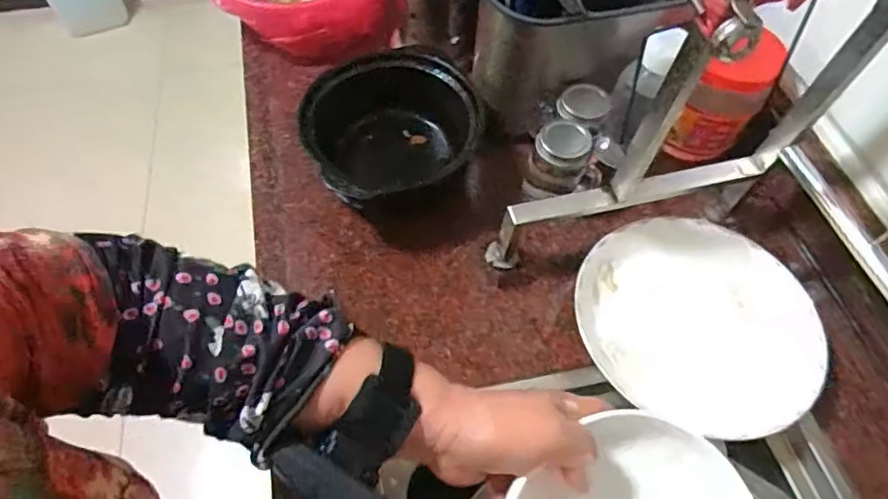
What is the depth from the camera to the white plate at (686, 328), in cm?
49.9
